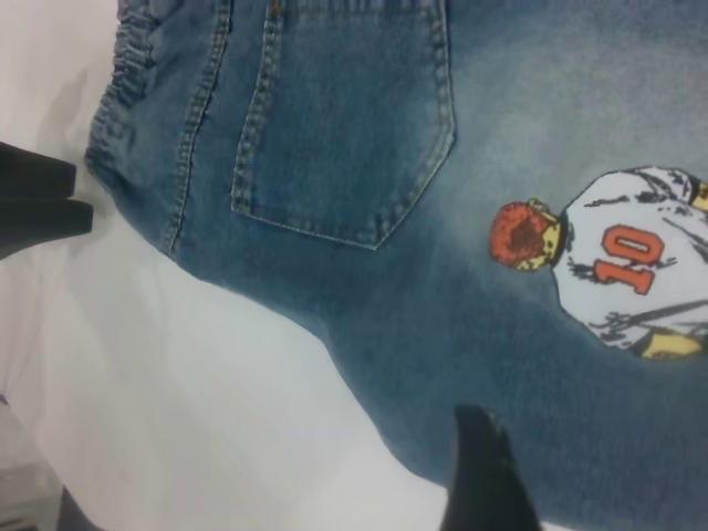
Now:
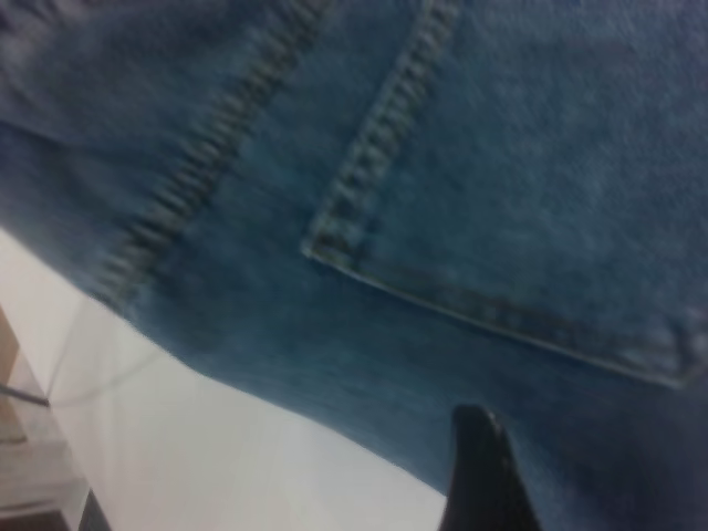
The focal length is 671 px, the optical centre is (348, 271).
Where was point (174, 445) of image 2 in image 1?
[93, 409]
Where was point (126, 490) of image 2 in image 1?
[66, 448]
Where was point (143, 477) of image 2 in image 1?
[75, 436]
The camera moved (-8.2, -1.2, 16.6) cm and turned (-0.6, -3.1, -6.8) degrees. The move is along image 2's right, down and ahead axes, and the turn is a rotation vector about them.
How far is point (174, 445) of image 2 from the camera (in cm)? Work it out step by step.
Same point in image 1: (93, 409)
Lens distortion: small
Corrected for the turn = (93, 409) rotated by (0.6, 3.1, 6.8) degrees = (120, 371)
Shift in y = 371 - 445 = -74 px
Pixels from centre = 371 - 271 = 100 px
Depth = (focal length * move down - pixels from centre * move ahead) / shift = (671 * (-1.2) - 100 * 16.6) / (-74) = (-805.2 - 1660) / (-74) = -2465.2 / (-74) = 33.3 cm
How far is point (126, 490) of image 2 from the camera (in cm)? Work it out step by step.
Same point in image 1: (66, 448)
Lens distortion: small
Corrected for the turn = (66, 448) rotated by (0.6, 3.1, 6.8) degrees = (90, 405)
Shift in y = 405 - 490 = -85 px
Pixels from centre = 405 - 271 = 134 px
Depth = (focal length * move down - pixels from centre * move ahead) / shift = (671 * (-1.2) - 134 * 16.6) / (-85) = (-805.2 - 2224.4) / (-85) = -3029.6 / (-85) = 35.6 cm
